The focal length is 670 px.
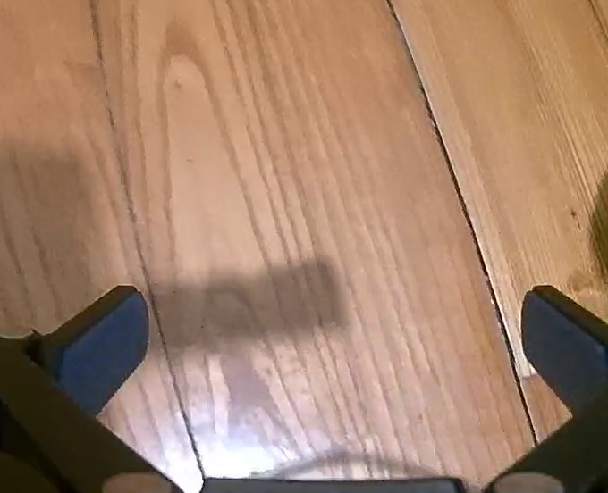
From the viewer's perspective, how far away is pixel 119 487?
0.068m

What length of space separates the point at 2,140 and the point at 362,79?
16.5cm

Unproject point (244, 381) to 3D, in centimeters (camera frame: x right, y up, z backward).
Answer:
(-2.3, -5.3, -26.1)

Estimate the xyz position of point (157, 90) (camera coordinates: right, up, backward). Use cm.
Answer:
(-6.4, 6.6, -28.1)

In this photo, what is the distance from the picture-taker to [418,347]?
28.7 cm

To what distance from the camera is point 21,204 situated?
257mm

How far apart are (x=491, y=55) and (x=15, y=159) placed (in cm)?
23.7

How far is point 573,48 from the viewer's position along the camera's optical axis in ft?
1.140

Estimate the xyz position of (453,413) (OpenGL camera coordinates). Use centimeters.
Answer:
(6.5, -7.4, -28.5)

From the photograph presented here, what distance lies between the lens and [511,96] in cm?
32.8

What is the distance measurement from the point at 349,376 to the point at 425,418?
0.039 metres

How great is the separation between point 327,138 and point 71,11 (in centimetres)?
13.1

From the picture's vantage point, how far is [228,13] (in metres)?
0.297

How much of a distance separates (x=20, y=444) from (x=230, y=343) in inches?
7.25

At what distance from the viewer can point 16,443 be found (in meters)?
0.081

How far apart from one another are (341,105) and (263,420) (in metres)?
0.143

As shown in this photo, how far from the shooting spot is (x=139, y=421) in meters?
0.247

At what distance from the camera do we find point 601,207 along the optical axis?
327 millimetres
